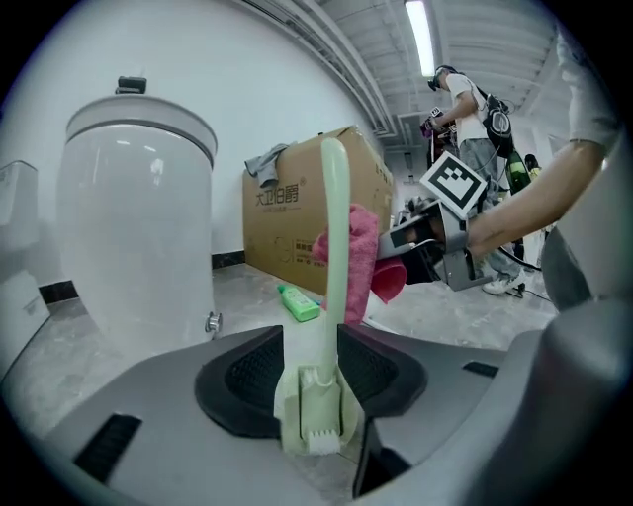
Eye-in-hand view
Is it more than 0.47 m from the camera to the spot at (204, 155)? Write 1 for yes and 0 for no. 0
